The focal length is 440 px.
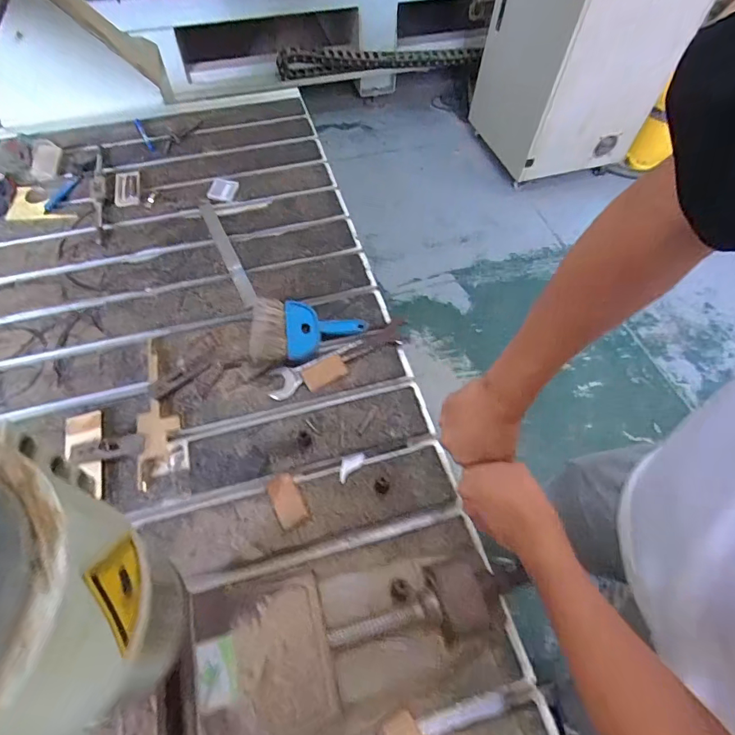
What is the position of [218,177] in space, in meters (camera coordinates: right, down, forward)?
(-0.325, -0.414, 0.924)

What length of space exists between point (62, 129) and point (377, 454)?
1071mm

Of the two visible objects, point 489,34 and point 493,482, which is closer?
point 493,482

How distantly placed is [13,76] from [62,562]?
1.317 m

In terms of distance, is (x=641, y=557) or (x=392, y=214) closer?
(x=641, y=557)

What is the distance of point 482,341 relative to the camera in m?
1.683

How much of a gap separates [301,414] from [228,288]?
29.2 centimetres

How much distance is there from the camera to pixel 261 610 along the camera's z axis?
0.442 meters

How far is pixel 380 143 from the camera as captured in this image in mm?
2246

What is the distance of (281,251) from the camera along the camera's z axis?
83.7 centimetres

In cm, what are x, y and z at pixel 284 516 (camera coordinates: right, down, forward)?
(-10.9, 19.4, 58.5)

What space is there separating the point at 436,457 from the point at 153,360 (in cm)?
46.7

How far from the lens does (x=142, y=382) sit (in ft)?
2.216

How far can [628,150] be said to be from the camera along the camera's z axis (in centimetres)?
217.2

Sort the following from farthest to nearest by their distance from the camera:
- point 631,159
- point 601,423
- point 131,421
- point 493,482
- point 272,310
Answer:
point 631,159, point 601,423, point 272,310, point 131,421, point 493,482

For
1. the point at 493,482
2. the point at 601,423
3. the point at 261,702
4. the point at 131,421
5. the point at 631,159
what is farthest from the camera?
the point at 631,159

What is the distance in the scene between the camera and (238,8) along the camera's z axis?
165.1 cm

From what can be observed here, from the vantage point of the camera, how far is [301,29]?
193.8 centimetres

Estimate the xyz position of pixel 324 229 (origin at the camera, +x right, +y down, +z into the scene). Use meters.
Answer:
(-0.088, -0.281, 0.875)

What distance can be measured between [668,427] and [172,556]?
5.219ft

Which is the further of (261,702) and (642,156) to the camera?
(642,156)

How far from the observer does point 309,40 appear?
201.4 centimetres

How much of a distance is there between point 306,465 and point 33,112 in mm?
1162
